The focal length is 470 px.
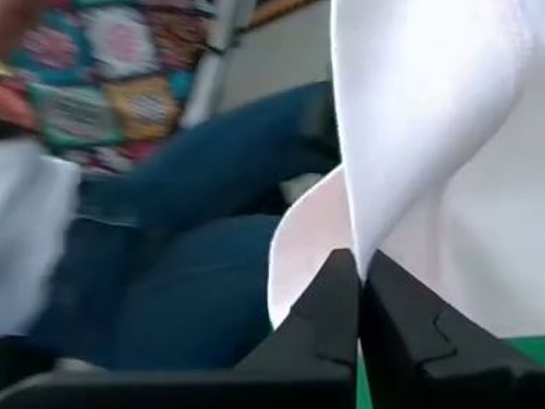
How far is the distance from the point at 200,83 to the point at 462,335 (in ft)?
9.237

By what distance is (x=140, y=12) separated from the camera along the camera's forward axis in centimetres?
259.2

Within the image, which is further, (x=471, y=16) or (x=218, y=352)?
(x=218, y=352)

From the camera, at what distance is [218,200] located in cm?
66.6

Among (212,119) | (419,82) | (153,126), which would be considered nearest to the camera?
(419,82)

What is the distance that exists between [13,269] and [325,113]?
372mm

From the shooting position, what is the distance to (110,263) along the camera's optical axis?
1.846 feet

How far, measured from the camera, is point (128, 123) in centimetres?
258.5

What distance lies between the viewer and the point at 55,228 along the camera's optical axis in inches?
21.41

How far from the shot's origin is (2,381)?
24.08 inches

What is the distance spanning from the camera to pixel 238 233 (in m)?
0.564

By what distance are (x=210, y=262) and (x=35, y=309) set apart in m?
0.196

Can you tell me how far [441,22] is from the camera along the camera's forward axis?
4.17 inches

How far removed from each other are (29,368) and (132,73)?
2.219 m

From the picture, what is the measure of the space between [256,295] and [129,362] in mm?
162

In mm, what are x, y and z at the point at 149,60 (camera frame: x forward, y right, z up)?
(2616, -673, 796)

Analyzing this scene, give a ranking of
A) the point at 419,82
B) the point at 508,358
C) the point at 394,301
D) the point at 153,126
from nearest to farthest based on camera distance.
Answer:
the point at 508,358 < the point at 394,301 < the point at 419,82 < the point at 153,126

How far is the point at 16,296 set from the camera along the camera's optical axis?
1.724ft

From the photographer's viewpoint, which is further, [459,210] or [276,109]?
[276,109]

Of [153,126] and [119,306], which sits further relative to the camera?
[153,126]

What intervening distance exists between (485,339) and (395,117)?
0.056 m

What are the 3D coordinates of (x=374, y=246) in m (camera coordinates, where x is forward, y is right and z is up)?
(0.093, 0.021, -0.008)

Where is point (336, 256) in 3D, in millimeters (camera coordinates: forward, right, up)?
(91, 13, -10)
